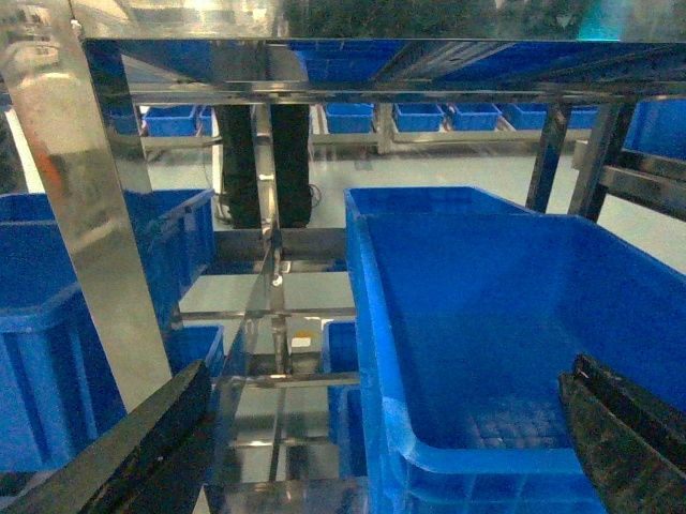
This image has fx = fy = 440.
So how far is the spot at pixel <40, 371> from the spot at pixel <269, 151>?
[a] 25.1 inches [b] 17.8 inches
[a] 25.1 inches
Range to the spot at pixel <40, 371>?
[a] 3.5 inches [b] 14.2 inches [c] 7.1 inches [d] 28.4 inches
[b] 14.2 inches
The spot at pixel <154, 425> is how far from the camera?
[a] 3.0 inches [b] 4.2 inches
[a] 3.0 inches
